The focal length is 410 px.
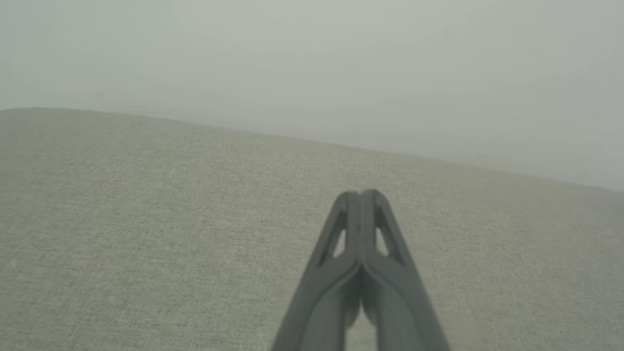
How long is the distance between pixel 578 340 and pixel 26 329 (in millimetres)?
329

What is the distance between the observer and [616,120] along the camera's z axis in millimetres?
622

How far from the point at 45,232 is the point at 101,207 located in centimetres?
3.9

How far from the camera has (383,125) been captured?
669 millimetres

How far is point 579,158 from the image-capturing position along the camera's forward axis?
26.06 inches

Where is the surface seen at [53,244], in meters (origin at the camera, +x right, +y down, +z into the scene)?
(-0.165, 0.045, 0.288)

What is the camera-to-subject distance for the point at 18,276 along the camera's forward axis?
0.264 metres

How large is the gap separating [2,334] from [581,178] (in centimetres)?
79.6

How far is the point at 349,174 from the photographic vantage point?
1.354ft

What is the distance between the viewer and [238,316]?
249 mm

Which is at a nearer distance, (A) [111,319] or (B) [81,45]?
(A) [111,319]

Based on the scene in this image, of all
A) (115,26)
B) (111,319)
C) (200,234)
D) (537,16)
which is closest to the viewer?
(111,319)

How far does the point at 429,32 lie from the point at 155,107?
451 millimetres

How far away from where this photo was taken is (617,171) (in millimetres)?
667

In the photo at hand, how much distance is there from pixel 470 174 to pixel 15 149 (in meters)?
0.446

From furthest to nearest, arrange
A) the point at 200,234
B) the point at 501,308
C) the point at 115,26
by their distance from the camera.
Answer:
the point at 115,26, the point at 200,234, the point at 501,308

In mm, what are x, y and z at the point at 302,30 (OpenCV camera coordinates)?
(-13, -216, 612)

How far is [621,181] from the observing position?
0.675 meters

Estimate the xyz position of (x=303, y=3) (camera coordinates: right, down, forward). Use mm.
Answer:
(-10, -248, 592)

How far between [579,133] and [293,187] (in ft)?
1.807

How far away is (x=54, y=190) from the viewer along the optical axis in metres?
0.340

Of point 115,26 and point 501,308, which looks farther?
point 115,26
